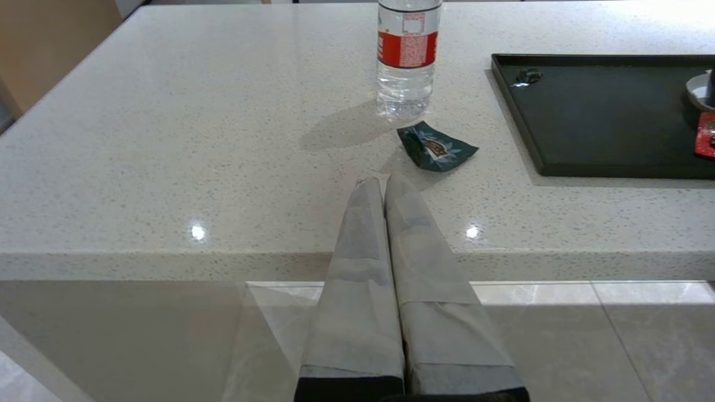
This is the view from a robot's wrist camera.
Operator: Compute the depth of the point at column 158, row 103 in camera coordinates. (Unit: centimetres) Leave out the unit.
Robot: 50.1
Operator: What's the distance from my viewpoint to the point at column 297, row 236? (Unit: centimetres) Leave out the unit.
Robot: 34.7
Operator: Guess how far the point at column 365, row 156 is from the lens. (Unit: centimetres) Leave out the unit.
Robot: 43.1
